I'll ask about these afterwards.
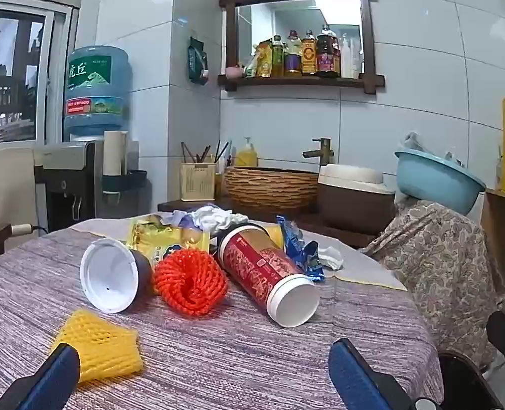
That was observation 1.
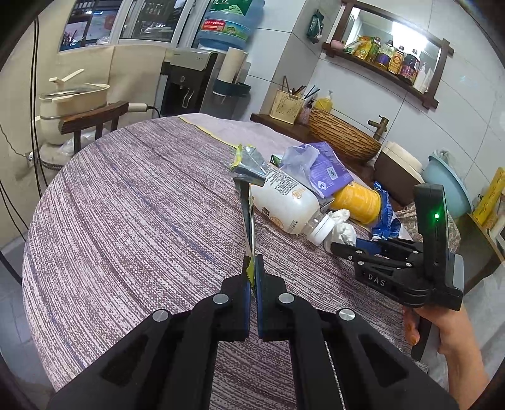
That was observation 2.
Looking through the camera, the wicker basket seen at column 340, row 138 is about 68.0 centimetres away.
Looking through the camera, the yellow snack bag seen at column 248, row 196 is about 12.3 centimetres away.
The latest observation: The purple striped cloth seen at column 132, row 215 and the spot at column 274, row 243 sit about 16.7 centimetres from each other.
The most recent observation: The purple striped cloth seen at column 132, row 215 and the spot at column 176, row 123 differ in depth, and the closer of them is the purple striped cloth seen at column 132, row 215.
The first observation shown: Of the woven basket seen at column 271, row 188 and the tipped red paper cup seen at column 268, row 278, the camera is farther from the woven basket.
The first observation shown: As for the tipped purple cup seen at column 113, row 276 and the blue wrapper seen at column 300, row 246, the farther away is the blue wrapper.
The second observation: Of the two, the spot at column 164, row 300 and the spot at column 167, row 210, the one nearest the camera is the spot at column 164, row 300.
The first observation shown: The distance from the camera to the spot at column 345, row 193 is 83.4 centimetres.
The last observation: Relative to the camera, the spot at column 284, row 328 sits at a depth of 6.2 centimetres.
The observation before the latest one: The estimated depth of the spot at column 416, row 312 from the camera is 38.4 centimetres.
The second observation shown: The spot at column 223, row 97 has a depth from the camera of 75.9 centimetres.
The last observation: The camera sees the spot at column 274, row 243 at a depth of 22.7 centimetres.
